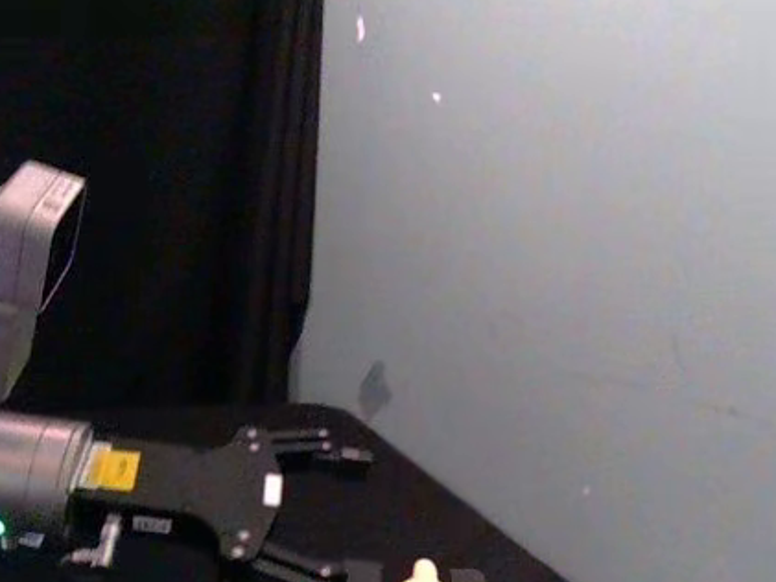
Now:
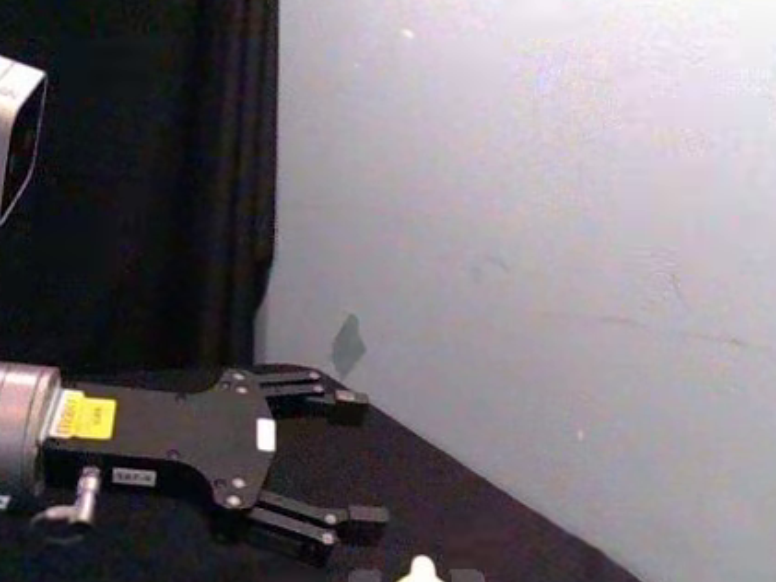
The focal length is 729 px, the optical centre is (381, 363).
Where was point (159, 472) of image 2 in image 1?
[174, 521]
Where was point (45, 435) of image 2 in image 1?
[75, 485]
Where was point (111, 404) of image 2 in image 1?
[135, 457]
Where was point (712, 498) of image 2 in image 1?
[708, 561]
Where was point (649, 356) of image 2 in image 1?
[652, 420]
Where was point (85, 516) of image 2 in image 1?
[106, 560]
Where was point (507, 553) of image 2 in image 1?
out of view
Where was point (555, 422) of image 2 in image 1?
[564, 478]
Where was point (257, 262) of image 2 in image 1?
[293, 307]
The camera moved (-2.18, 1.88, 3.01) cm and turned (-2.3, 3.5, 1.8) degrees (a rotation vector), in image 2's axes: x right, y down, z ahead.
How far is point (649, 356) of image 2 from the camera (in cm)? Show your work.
Match in image 1: (652, 420)
Lens distortion: small
Without the rotation = (652, 420) rotated by (2.3, -3.5, -1.8) degrees = (603, 382)
Parallax in x = 603 - 649 = -46 px
Pixels from centre = 603 - 381 = 222 px
Depth = (focal length * move right - pixels from centre * move ahead) / parallax = (729 * (-2.18) - 222 * 3.01) / (-46) = (-1589.22 - 668.22) / (-46) = -2257.44 / (-46) = 49.1 cm
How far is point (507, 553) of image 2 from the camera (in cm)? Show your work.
Match in image 1: out of view, so can't triangulate
Estimated depth ≈ 51.0 cm
